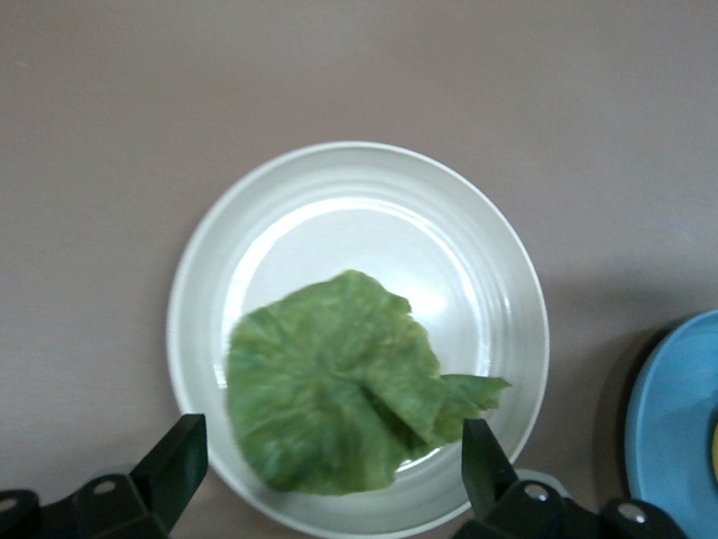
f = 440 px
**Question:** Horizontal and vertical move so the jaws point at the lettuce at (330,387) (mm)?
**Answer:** Left 6mm / up 1mm

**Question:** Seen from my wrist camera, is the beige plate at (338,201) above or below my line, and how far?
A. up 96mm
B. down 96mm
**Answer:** A

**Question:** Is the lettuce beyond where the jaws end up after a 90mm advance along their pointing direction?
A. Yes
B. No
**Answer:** B

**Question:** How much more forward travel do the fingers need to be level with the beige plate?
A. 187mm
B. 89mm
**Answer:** B

